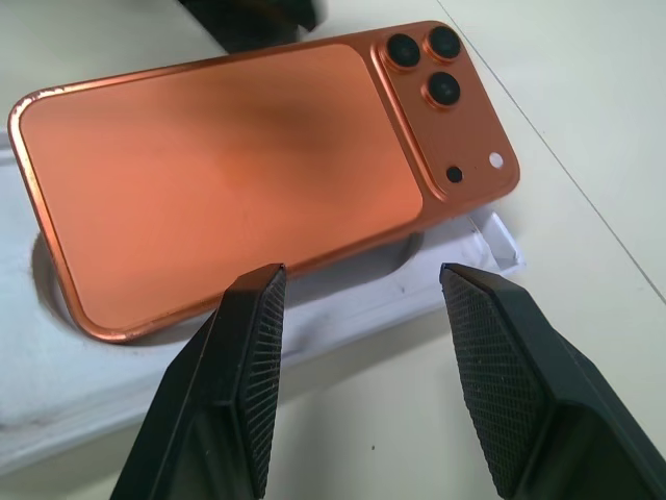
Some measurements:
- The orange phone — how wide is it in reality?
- 7.5 cm
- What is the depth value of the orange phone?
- 12.2 cm
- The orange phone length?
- 16.3 cm
